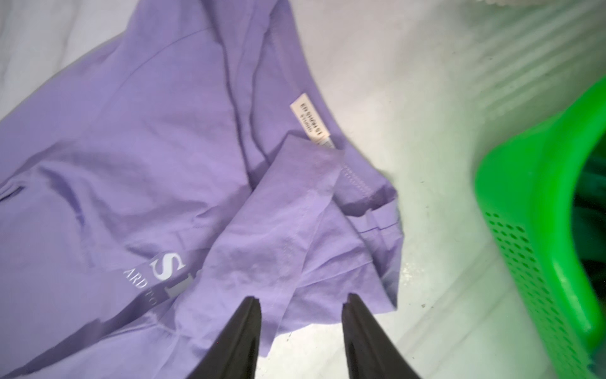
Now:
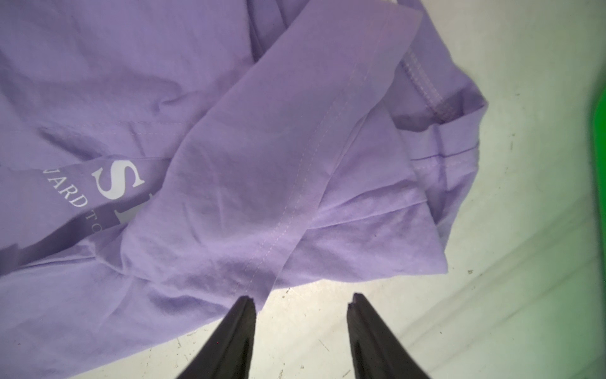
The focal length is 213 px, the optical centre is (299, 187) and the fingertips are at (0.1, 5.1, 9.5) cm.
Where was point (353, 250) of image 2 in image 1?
[330, 300]
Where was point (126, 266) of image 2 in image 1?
[178, 328]
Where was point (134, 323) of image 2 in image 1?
[179, 371]
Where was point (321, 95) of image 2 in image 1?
[291, 206]
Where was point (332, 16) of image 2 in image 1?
[292, 159]
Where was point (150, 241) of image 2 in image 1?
[194, 310]
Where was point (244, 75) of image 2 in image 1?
[246, 200]
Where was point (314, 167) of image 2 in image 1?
[295, 246]
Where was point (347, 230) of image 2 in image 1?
[323, 285]
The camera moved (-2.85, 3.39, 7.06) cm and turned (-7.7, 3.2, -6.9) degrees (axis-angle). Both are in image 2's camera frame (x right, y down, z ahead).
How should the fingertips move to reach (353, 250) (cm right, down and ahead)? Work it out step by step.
Match in image 1: (330, 300)
Lens distortion: small
Without the rotation = (330, 300) rotated by (7.7, -3.2, 6.9) degrees = (305, 267)
Parallax in x = 305 - 353 = -48 px
Pixels from centre = 305 - 299 = 6 px
Depth = (focal length · move right - pixels from centre · move ahead) / parallax = (213 · (-2.85) - 6 · 7.06) / (-48) = (-607.05 - 42.36) / (-48) = -649.41 / (-48) = 13.5 cm
Right of the camera ≈ 3.4 cm
Down from the camera ≈ 3.8 cm
Offset = (right, down, depth) - fingertips = (3.4, 3.8, 13.5) - (0.1, 5.1, 9.5) = (3.3, -1.3, 4.0) cm
Would closing now pinch that exact spot? no
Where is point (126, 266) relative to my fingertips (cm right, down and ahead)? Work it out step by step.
Match in image 1: (178, 328)
Lens distortion: small
Without the rotation = (178, 328) rotated by (7.7, -3.2, 6.9) degrees = (157, 279)
Parallax in x = 157 - 126 = 31 px
Pixels from centre = 157 - 299 = -142 px
Depth = (focal length · move right - pixels from centre · move ahead) / parallax = (213 · (-2.85) - (-142) · 7.06) / 31 = (-607.05 - (-1002.52)) / 31 = 395.47 / 31 = 12.8 cm
Right of the camera ≈ -10.5 cm
Down from the camera ≈ 4.4 cm
Offset = (right, down, depth) - fingertips = (-10.5, 4.4, 12.8) - (0.1, 5.1, 9.5) = (-10.6, -0.7, 3.3) cm
Would closing now pinch that exact spot? no
